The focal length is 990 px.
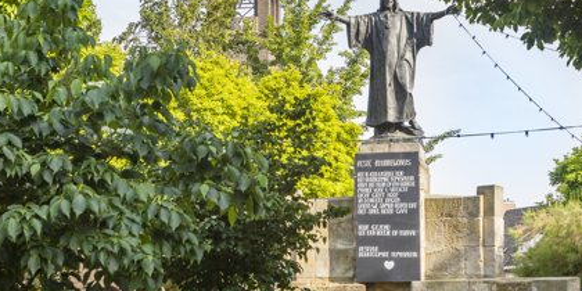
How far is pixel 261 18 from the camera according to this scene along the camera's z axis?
63.5m

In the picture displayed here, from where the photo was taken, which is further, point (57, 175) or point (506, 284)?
point (506, 284)

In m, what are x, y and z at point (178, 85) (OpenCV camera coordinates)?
(-0.76, -0.41, 6.83)

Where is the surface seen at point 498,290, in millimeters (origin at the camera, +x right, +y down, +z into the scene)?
(3787, 2654, 17865)

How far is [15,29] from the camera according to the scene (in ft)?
23.0

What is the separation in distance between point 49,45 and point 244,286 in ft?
21.1

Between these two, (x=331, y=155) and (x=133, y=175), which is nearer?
(x=133, y=175)

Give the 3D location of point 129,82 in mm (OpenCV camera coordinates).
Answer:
(-1055, -415, 6614)

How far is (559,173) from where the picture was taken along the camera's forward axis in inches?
1763

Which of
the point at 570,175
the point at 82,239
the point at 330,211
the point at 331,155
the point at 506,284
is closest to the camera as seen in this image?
the point at 82,239

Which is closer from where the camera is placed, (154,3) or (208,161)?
(208,161)

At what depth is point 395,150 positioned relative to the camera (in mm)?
18602

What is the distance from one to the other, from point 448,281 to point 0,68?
12885mm

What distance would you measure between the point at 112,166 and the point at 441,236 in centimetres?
1239

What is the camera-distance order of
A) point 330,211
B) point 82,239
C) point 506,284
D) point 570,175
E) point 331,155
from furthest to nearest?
point 570,175
point 331,155
point 506,284
point 330,211
point 82,239

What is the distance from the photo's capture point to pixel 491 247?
59.4 ft

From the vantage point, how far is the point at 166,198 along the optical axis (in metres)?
6.64

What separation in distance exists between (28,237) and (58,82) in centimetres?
125

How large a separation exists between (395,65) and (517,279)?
474 cm

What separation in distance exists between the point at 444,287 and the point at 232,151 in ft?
39.4

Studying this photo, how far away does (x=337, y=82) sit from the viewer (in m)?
41.2

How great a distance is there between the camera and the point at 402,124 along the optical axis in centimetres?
1924

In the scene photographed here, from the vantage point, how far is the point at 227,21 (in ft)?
147
